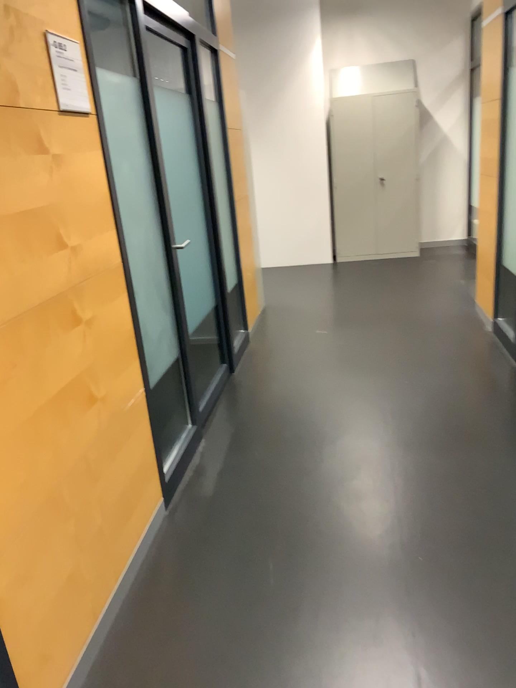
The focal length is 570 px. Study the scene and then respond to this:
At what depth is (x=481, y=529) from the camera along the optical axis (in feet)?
6.98

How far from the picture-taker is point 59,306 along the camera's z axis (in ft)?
5.29

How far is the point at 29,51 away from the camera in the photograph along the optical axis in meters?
1.50

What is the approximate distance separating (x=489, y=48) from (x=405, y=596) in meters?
3.34

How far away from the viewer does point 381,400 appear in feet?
10.6

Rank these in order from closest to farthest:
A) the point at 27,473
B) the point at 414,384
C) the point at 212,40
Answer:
1. the point at 27,473
2. the point at 414,384
3. the point at 212,40

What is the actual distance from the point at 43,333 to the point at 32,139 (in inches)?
20.1

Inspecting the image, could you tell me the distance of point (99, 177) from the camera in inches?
76.7

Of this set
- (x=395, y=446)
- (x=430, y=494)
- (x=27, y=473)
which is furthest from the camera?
(x=395, y=446)

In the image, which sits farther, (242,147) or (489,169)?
(242,147)

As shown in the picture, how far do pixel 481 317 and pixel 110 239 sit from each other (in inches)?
130

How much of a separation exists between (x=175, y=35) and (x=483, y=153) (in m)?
2.21

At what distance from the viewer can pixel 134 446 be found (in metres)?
2.16

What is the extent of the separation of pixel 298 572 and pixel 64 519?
0.85m

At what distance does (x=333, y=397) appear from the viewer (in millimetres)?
3344

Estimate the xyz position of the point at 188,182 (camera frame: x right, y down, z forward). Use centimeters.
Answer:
(-42, -94, 349)

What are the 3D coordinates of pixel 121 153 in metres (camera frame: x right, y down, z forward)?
(-0.52, -0.70, 2.17)

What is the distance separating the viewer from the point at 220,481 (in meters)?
2.62

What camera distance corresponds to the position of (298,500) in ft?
7.93

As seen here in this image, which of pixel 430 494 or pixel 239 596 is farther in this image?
pixel 430 494

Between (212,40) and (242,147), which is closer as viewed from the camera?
(212,40)

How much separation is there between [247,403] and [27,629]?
2073mm

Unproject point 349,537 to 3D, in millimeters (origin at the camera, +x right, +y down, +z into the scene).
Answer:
(349, 759, 2154)
